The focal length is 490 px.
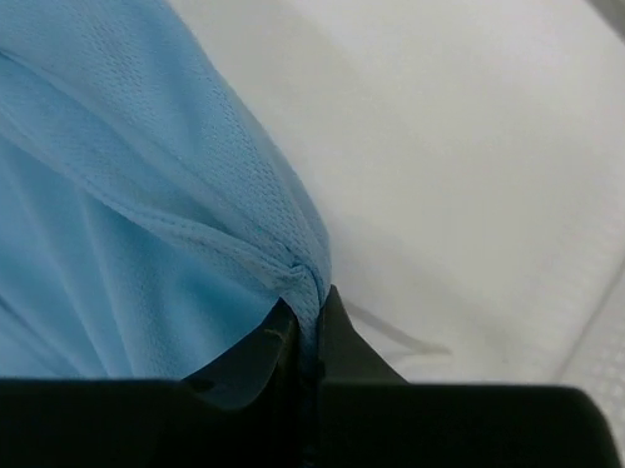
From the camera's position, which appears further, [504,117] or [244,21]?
[504,117]

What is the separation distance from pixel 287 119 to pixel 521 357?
21.3cm

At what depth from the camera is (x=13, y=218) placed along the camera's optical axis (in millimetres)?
234

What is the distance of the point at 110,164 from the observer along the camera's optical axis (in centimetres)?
17.5

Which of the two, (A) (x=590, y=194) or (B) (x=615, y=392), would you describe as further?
(A) (x=590, y=194)

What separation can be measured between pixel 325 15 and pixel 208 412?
0.266m

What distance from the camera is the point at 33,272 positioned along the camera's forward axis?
0.237 m

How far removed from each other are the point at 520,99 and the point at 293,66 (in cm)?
14.8

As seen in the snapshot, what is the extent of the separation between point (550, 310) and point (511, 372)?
0.159ft

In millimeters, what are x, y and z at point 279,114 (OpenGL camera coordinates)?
(-17, 65, -268)

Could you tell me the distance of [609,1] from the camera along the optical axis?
0.325 m

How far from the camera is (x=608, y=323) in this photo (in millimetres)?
311

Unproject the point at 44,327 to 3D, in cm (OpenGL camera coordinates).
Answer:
(-12.5, -4.4, -23.4)

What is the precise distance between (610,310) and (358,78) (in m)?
0.225

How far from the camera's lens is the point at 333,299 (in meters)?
0.128

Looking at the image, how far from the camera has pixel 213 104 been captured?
161 millimetres

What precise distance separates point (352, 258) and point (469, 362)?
0.104 m

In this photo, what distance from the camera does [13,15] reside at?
18.0 centimetres

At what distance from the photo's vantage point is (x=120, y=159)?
17.5 centimetres

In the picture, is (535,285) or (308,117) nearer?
(308,117)

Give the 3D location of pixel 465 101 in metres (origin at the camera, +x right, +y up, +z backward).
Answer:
(0.094, 0.081, -0.296)
